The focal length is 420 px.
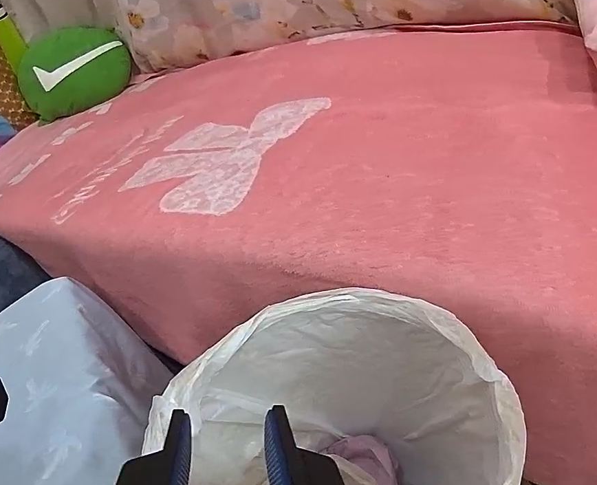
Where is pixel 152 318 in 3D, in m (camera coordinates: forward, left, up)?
(0.524, 0.189, -0.097)

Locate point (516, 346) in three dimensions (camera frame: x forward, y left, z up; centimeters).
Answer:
(26.4, -15.5, -6.4)

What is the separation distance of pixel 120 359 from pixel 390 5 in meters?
0.819

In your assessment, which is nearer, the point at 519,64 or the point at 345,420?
the point at 345,420

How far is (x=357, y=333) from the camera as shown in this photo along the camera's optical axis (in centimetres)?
33.1

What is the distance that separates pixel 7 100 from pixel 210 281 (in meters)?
1.100

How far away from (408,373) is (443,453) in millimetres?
88

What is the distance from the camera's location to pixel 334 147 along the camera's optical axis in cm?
46.2

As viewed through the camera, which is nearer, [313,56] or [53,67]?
[313,56]

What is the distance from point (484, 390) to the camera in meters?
0.243

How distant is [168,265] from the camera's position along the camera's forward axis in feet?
1.415

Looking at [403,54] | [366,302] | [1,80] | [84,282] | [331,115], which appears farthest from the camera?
[1,80]

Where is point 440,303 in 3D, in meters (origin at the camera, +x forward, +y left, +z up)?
(0.286, -0.101, -0.039)

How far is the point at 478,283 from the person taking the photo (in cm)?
27.6

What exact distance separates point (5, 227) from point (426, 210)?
28.25 inches

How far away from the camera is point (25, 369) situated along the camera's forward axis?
0.370m

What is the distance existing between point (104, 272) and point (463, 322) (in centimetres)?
44.4

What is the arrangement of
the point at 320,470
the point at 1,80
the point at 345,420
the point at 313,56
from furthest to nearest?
the point at 1,80
the point at 313,56
the point at 345,420
the point at 320,470

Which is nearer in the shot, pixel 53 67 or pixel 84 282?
pixel 84 282

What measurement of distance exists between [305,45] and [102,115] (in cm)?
50.3

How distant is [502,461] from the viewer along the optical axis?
199 mm

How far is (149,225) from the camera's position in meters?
0.437

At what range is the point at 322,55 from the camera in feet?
2.477
